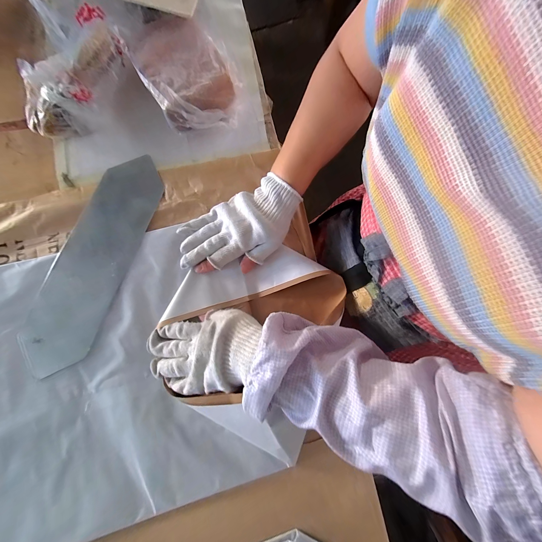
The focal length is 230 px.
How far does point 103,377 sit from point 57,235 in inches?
8.68

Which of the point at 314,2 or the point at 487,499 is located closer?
the point at 487,499

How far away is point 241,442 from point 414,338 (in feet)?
0.844

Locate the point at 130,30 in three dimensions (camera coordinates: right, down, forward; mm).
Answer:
(-222, -380, 365)

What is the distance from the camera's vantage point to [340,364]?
0.709 feet

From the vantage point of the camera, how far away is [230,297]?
1.083 feet

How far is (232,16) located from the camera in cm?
43.1

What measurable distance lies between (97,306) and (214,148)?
0.977ft

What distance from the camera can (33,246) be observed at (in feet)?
1.128

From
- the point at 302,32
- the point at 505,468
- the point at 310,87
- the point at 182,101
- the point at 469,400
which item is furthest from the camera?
the point at 302,32

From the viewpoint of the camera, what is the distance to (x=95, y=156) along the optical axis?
37.2 centimetres

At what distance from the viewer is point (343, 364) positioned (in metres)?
0.216

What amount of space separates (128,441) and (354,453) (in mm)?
277

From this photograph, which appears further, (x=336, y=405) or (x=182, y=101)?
(x=182, y=101)

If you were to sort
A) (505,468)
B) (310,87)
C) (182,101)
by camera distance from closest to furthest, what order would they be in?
(505,468) < (310,87) < (182,101)

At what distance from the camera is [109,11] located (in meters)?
0.348

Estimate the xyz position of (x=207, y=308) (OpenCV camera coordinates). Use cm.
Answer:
(-8.9, 5.2, 32.3)

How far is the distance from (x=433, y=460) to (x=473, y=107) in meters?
0.248

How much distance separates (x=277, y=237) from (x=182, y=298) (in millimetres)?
159

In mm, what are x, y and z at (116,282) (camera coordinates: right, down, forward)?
(-220, 17, 329)

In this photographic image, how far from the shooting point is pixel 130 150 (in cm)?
37.6

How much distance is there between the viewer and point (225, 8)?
1.426 ft

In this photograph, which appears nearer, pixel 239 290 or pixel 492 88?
pixel 492 88
